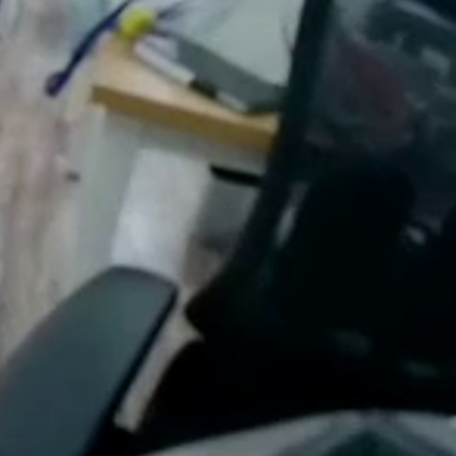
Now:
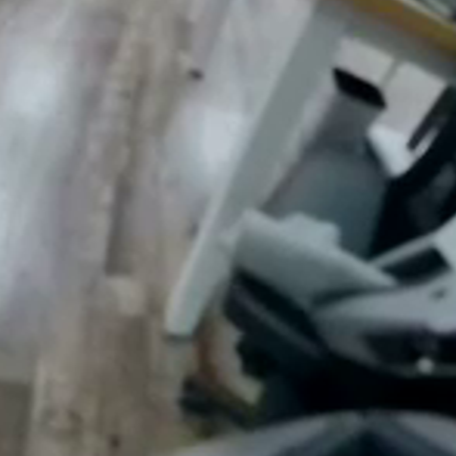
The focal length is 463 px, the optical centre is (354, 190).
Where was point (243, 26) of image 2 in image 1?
hidden
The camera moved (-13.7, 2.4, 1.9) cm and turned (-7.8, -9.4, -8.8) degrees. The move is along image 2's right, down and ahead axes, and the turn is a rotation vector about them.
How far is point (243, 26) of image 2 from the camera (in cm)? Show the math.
In image 1: hidden, so can't triangulate
Estimated depth ≈ 219.3 cm
